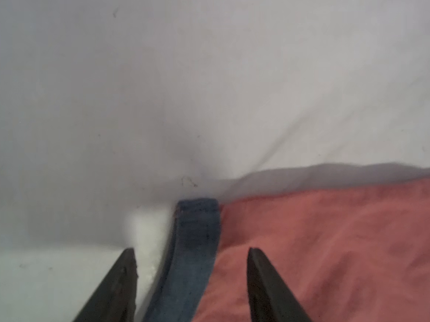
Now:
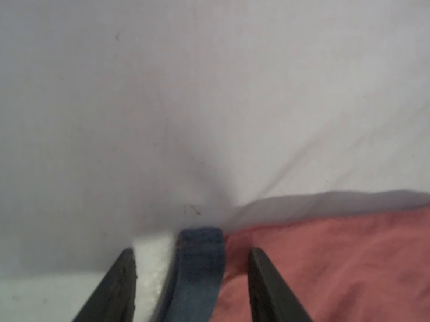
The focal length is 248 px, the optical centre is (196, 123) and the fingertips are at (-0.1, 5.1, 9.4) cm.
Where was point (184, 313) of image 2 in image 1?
[182, 278]
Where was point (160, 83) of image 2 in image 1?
[155, 61]
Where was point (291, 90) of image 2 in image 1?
[282, 67]
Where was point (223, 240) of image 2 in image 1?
[219, 209]
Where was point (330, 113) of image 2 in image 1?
[320, 89]
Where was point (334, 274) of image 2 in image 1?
[325, 243]
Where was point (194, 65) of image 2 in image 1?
[187, 43]
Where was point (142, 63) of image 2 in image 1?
[138, 41]
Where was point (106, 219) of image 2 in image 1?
[107, 192]
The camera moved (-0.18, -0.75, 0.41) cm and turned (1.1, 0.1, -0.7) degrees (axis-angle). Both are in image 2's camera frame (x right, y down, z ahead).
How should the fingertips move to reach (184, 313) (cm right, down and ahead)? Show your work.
In image 1: (182, 278)
Lens distortion: small
Corrected for the turn = (182, 278) rotated by (-1.1, -0.1, 0.7) degrees = (179, 285)
Disparity in y = 285 - 313 = -28 px
Pixels from centre = 285 - 123 = 162 px
Depth = (focal length * move down - pixels from centre * move ahead) / disparity = (248 * (-0.75) - 162 * 0.41) / (-28) = (-186 - 66.42) / (-28) = -252.42 / (-28) = 9.0 cm
Right of the camera: about -0.4 cm
Down from the camera: about 6.5 cm
From the fingertips = (right, down, depth) - fingertips = (-0.4, 6.5, 9.0) - (-0.1, 5.1, 9.4) = (-0.3, 1.4, -0.4) cm
Between the fingers? maybe
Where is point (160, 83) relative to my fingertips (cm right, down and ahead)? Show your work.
In image 1: (155, 61)
Lens distortion: small
Corrected for the turn = (155, 61) rotated by (-1.1, -0.1, 0.7) degrees = (155, 66)
Disparity in y = 66 - 83 = -17 px
Pixels from centre = 66 - 123 = -57 px
Depth = (focal length * move down - pixels from centre * move ahead) / disparity = (248 * (-0.75) - (-57) * 0.41) / (-17) = (-186 - (-23.37)) / (-17) = -162.63 / (-17) = 9.6 cm
Right of the camera = (x - centre x) * depth / focal length = (160 - 196) * 9.6 / 248 = -1.4 cm
Down from the camera = (y - centre y) * depth / focal length = (83 - 123) * 9.6 / 248 = -1.5 cm
From the fingertips = (right, down, depth) - fingertips = (-1.4, -1.5, 9.6) - (-0.1, 5.1, 9.4) = (-1.3, -6.6, 0.2) cm
Between the fingers? no
